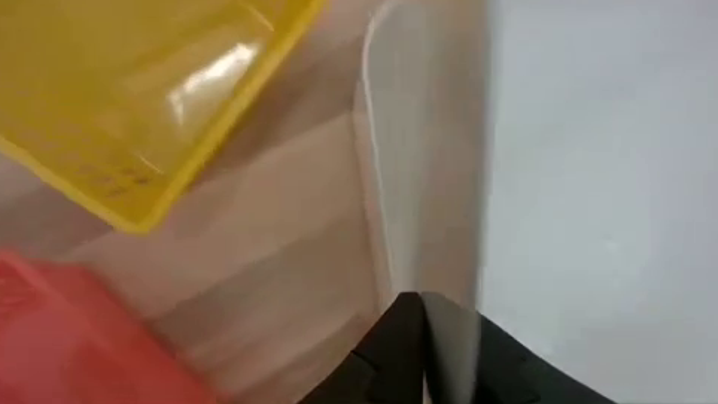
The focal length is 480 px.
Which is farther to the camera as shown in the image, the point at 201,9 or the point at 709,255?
the point at 709,255

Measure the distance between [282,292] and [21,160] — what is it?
12.1 centimetres

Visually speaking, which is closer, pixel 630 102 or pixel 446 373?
pixel 446 373

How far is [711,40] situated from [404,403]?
31.0cm

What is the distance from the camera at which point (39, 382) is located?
0.734ft

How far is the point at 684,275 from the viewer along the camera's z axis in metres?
0.275

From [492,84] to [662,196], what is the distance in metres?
0.123

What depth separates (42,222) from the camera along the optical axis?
22.1 cm

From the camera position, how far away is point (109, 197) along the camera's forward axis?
7.05 inches

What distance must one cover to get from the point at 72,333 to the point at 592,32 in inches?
11.80

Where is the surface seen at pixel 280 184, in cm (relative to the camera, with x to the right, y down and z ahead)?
(-3.8, -0.8, 23.7)

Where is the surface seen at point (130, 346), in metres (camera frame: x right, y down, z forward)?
(-0.094, 0.060, 0.198)

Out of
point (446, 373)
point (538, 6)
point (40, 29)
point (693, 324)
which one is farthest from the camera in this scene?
point (693, 324)

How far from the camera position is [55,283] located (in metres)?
0.178

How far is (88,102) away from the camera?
8.65 inches

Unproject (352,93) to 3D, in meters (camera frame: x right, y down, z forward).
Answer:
(-0.003, -0.052, 0.238)

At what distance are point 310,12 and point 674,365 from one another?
28.0 cm

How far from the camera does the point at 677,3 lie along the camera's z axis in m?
0.264

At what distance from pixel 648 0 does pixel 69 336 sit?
34.1 centimetres

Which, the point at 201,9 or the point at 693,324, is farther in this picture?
the point at 693,324

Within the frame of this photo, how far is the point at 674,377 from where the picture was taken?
0.889 ft

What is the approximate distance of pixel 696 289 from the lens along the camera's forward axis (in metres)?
0.277

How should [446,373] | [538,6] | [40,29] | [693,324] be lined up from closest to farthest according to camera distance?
[446,373], [40,29], [538,6], [693,324]
